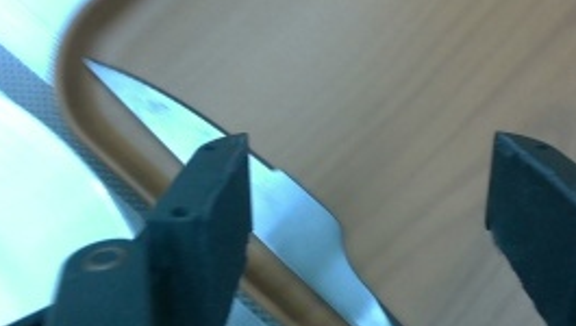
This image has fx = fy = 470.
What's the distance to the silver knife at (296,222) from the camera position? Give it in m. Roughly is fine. 0.15
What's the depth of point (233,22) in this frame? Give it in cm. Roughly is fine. 16
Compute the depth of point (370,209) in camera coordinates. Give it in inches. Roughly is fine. 6
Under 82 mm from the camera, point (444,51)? no
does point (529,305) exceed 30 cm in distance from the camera no
